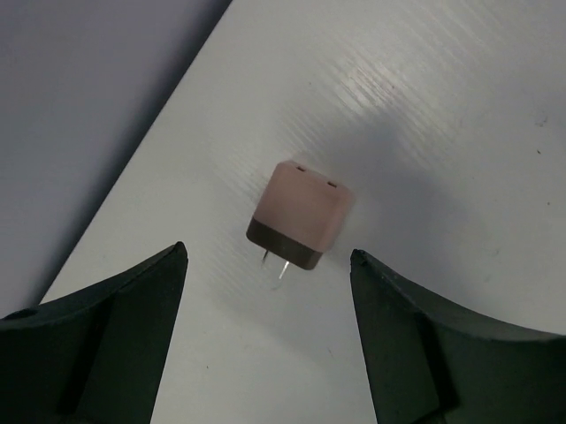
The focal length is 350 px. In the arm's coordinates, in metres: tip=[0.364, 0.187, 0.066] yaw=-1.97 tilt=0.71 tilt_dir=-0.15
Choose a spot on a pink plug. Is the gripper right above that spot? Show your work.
Pink plug: pixel (301, 215)
Spot straight below the gripper: (282, 238)
Gap right in the picture ≈ 0.010 m
Gap up in the picture ≈ 0.013 m
Picture right, in the arm's axes = (cos(yaw), sin(yaw)) = (cos(-1.97), sin(-1.97)) = (-0.389, -0.921)
Picture up, in the arm's axes = (-sin(yaw), cos(yaw)) = (0.921, -0.389)
Move = gap right · picture right + gap up · picture up = 0.010 · (-0.389, -0.921) + 0.013 · (0.921, -0.389) = (0.008, -0.014) m
Target = tip + move = (0.364, 0.187) + (0.008, -0.014) = (0.372, 0.173) m
Length of the move = √(0.008² + (-0.014)²) = 0.016 m
Lined up (within 0.02 m)? 0.016 < 0.02, so yes
